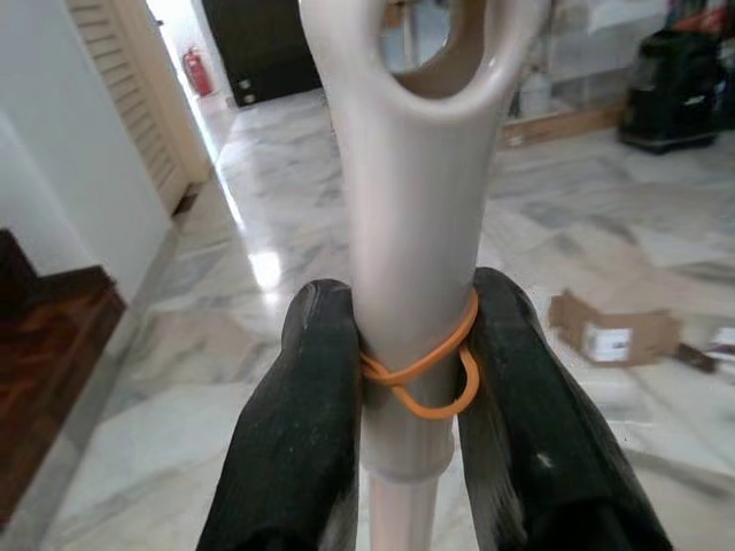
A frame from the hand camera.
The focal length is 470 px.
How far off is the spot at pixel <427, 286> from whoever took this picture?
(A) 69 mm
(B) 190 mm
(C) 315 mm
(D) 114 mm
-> A
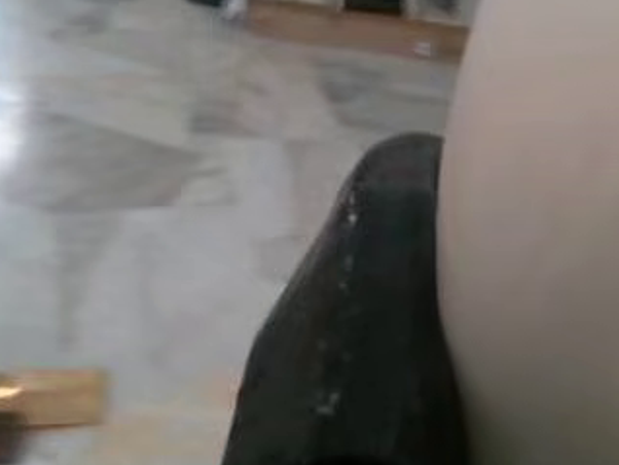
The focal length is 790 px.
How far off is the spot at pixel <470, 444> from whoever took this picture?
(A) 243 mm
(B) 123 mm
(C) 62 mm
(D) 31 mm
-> C
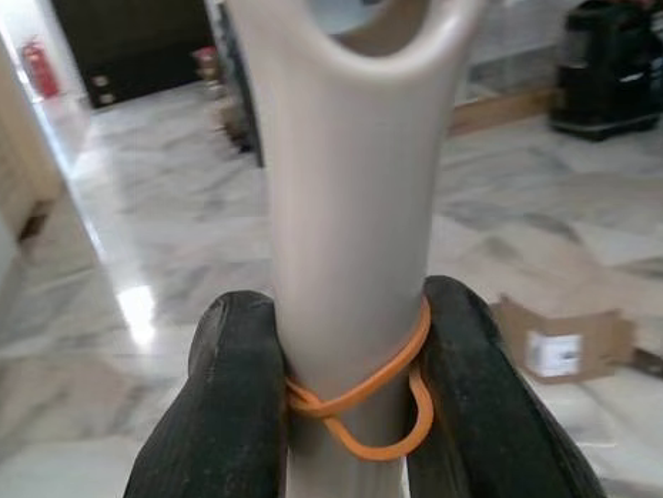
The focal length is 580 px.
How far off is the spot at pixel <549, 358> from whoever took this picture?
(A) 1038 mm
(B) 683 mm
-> A
